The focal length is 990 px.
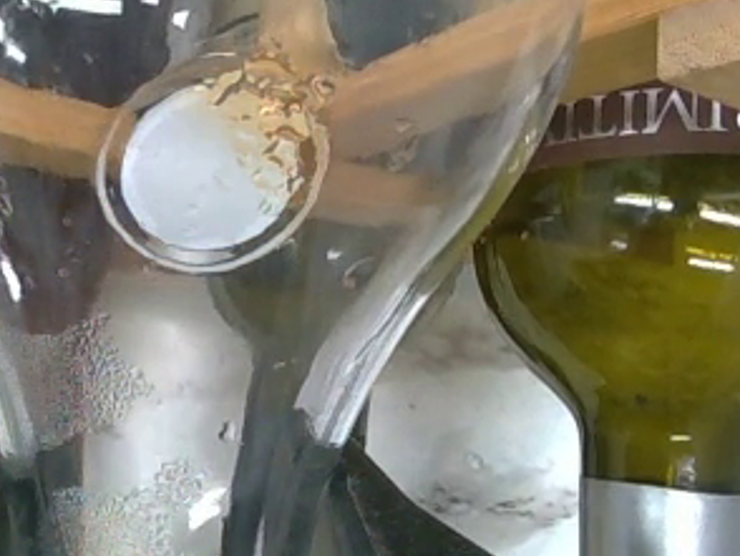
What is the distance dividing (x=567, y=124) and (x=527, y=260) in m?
0.027

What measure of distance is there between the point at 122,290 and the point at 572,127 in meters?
0.111

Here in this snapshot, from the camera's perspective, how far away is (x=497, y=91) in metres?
0.099

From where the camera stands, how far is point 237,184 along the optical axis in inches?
3.44

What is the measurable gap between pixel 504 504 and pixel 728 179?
0.192m

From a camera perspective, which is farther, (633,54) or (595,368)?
(595,368)

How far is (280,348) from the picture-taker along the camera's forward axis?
0.323ft

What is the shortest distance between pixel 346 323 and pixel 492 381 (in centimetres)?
25.4

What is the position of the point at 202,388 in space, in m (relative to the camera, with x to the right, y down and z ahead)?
(-0.017, 0.011, 0.098)

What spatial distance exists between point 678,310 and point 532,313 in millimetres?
27

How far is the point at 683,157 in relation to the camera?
0.175 meters

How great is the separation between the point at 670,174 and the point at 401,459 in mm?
194

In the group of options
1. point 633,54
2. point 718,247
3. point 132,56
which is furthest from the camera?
point 718,247

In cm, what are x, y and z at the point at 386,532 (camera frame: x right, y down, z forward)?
(0.1, 2.5, 9.7)

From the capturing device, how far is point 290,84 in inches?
3.42

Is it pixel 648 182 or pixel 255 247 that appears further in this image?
pixel 648 182

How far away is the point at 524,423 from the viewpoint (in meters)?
0.346

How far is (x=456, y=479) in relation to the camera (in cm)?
34.5

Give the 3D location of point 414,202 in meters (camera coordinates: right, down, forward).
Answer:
(0.004, -0.007, 0.098)

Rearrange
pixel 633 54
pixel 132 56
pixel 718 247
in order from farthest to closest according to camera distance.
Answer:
pixel 718 247 → pixel 633 54 → pixel 132 56

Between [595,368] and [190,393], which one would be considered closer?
[190,393]

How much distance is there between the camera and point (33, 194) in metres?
0.087

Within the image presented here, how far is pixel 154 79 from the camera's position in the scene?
0.276 ft
